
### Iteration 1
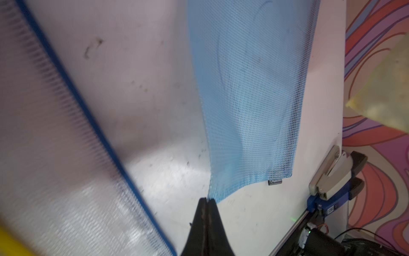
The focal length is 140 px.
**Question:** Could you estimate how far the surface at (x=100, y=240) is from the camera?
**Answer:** 117 mm

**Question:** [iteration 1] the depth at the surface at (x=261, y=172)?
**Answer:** 214 mm


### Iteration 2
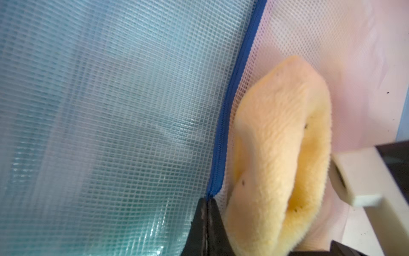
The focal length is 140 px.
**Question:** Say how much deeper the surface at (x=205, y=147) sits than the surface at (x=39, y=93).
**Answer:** 40 mm

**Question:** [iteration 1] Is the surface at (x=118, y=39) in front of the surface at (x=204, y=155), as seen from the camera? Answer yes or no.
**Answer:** yes

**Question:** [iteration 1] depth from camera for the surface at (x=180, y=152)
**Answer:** 146 mm

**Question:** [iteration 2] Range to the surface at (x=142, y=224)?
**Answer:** 101 mm

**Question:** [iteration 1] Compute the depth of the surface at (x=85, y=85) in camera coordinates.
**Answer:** 100 mm

